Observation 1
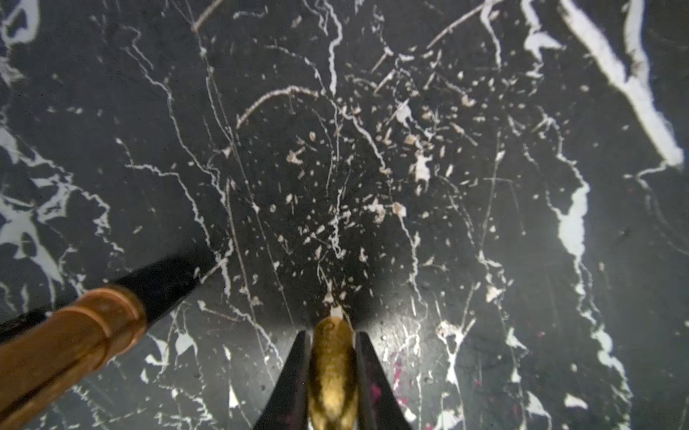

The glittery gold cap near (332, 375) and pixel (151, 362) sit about 8.9 cm from each other.
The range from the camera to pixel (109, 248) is 10.0 cm.
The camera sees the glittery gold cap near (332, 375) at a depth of 7.4 cm.
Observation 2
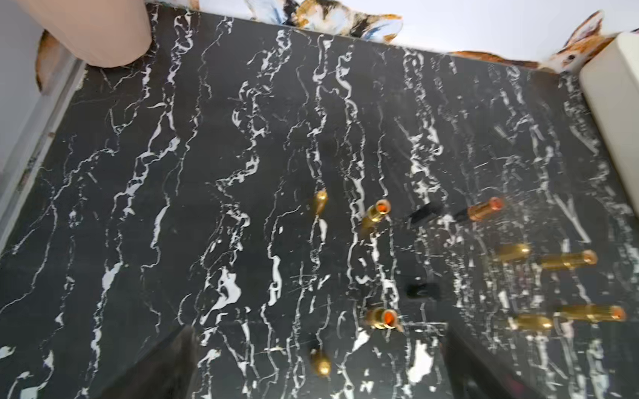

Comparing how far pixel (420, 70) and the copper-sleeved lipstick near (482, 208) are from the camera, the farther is pixel (420, 70).
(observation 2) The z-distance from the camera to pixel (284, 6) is 41.7 cm.
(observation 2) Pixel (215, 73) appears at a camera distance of 38.6 cm.
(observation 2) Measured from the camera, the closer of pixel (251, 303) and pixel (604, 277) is pixel (251, 303).
